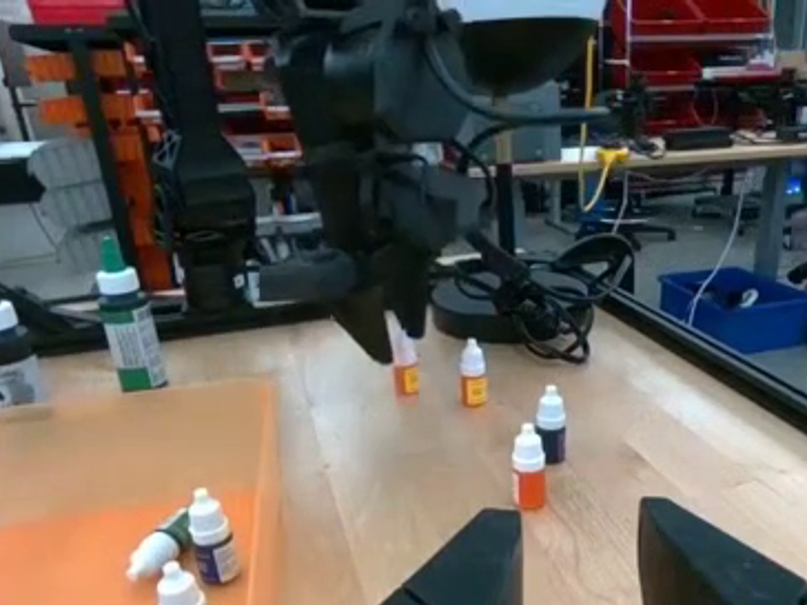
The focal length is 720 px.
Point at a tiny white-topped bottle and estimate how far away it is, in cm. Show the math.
Position in the image: (209, 528)
Opposite edges: (202, 487), (222, 583)
Size in pixels = √((222 - 202)² + (583 - 487)²) = 98 px
Actual size ≈ 4.7 cm
Depth = focal length · actual size / size in pixels = 720 · 4.7 / 98 = 34.5 cm
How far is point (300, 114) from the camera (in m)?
0.44
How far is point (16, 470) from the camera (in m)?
0.40
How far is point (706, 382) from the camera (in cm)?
54.7
